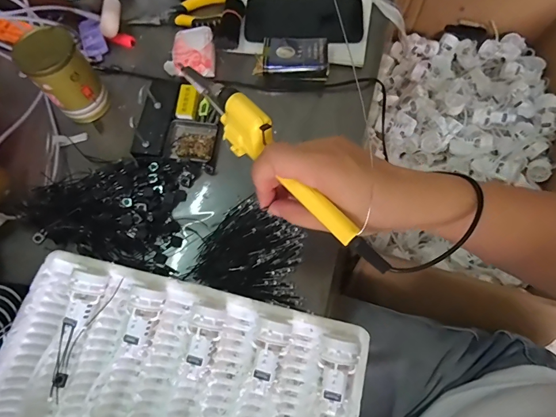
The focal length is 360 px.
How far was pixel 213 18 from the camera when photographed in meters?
0.528

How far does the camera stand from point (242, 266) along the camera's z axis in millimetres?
400

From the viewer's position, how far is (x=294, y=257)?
1.356ft

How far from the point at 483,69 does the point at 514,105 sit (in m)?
0.144

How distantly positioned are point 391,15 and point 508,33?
1.288ft

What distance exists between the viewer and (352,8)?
529 millimetres

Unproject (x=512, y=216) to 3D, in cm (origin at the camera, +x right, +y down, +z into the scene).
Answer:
(20.1, 0.7, 30.9)

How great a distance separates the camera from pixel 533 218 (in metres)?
0.306

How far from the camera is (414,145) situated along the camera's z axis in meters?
0.682

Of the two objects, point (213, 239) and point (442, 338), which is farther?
point (442, 338)

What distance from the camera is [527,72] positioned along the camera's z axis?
2.348 ft

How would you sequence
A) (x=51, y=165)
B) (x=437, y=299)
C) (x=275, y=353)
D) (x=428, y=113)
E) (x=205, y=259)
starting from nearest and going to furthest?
(x=275, y=353) → (x=205, y=259) → (x=51, y=165) → (x=437, y=299) → (x=428, y=113)

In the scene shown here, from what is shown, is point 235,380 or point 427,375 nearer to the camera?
point 235,380

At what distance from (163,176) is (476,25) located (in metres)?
0.740

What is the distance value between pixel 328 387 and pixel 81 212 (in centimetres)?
32.7

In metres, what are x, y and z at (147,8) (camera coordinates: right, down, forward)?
(-0.214, -0.328, 0.591)

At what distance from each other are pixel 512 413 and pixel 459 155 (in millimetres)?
472

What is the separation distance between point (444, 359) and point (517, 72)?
1.981ft

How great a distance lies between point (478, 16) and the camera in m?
0.747

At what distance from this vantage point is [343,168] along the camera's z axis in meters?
0.264

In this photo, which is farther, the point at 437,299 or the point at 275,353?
the point at 437,299

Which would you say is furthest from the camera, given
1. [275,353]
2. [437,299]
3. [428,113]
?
[428,113]

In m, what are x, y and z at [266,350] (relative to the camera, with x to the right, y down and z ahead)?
(-0.011, 0.131, 0.331)
